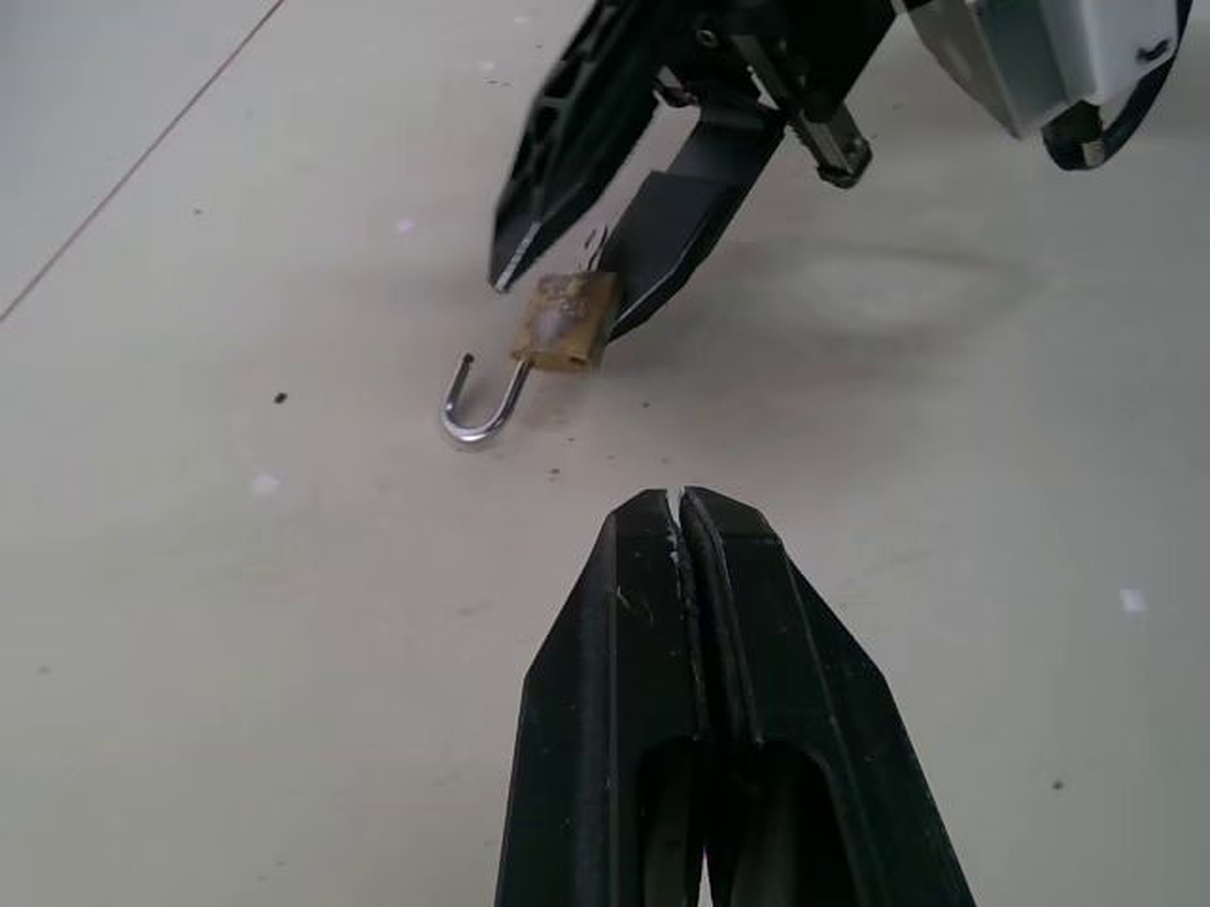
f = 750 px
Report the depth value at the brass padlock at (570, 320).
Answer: 16.9 centimeters or so.
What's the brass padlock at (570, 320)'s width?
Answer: That'd be about 2.0 centimeters.
